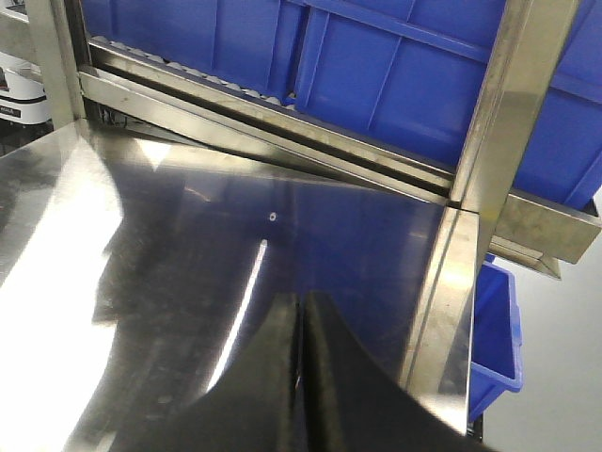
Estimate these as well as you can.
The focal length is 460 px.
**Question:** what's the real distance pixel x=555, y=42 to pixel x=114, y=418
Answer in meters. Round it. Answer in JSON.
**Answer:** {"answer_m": 0.52}

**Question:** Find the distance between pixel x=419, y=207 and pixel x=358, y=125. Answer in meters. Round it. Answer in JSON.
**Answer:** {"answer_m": 0.17}

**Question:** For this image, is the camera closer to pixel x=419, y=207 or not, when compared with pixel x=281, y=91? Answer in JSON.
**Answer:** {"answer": true}

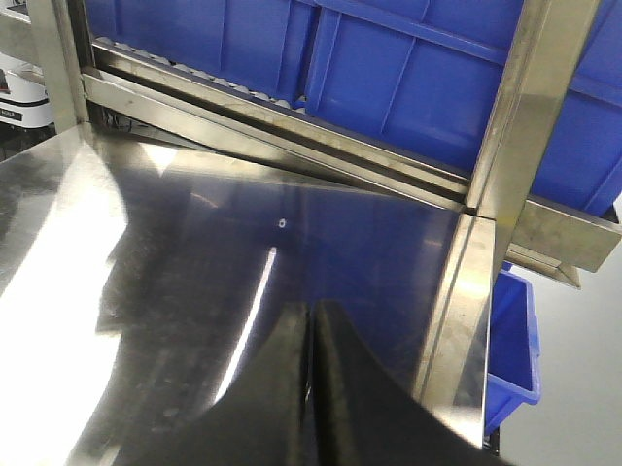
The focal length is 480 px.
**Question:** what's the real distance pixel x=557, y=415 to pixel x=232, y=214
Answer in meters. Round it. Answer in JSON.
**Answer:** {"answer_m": 1.20}

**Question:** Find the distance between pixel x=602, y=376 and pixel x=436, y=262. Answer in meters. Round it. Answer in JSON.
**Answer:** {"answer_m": 1.22}

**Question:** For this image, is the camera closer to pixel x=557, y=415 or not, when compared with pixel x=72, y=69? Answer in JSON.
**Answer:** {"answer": false}

